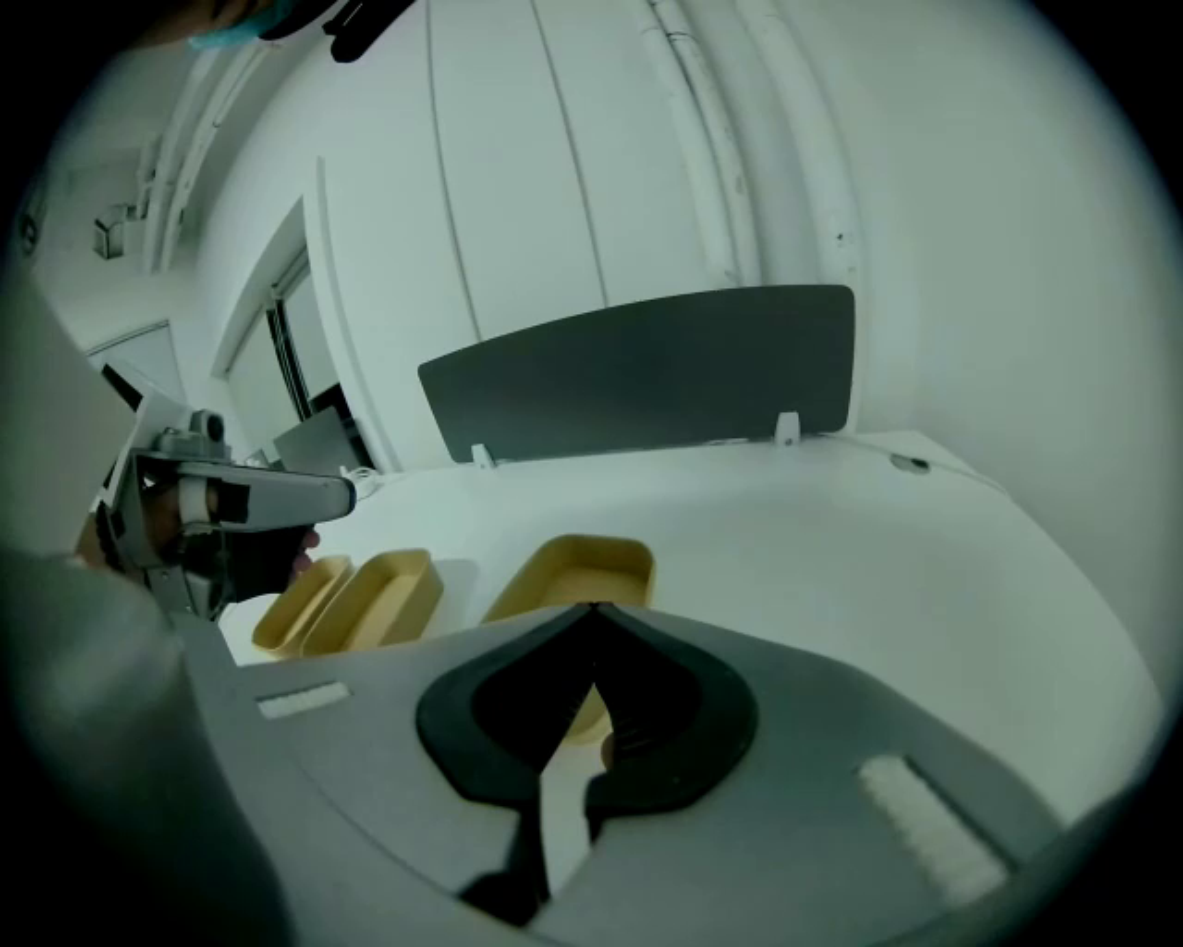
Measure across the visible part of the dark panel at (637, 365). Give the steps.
Actual span ≈ 24.7 cm
Edge pixels: (634, 301), (643, 451)
Apparent span = √((643 − 634)² + (451 − 301)²) = 150 px
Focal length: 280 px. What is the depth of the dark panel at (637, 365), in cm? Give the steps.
Depth = focal length × actual span ÷ apparent span = 280 × 24.7 ÷ 150 = 46.1 cm
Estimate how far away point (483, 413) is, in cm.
53.3
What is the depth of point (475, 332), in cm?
57.7
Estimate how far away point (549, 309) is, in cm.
52.6
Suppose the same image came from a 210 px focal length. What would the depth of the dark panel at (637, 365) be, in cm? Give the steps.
Depth = focal length × actual span ÷ apparent span = 210 × 24.7 ÷ 150 = 34.6 cm
